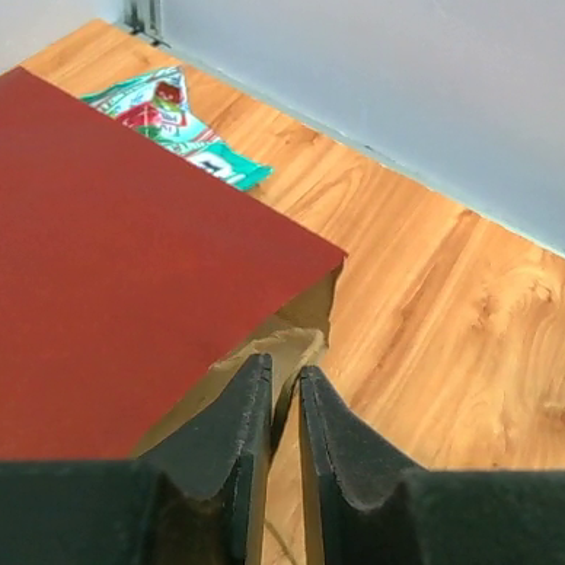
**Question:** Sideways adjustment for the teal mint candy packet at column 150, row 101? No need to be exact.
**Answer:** Something like 5 in left.

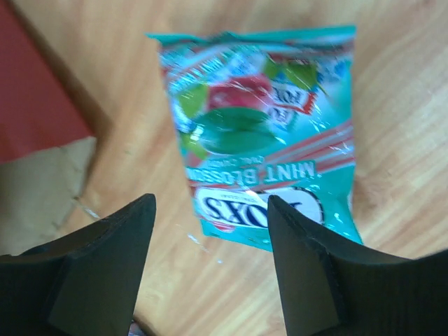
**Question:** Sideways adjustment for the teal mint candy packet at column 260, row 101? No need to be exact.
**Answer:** Something like 1 in right.

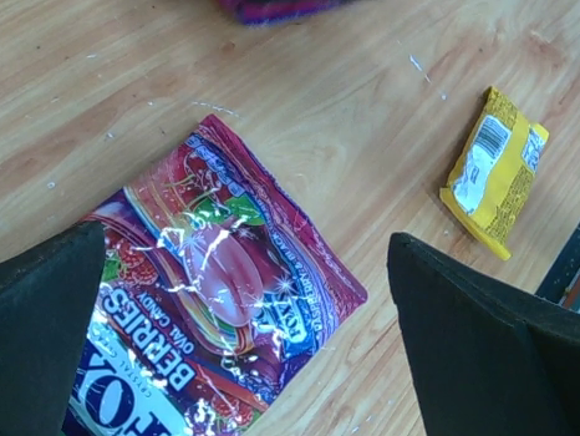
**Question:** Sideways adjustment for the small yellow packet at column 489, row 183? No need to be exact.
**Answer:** Something like 6 in right.

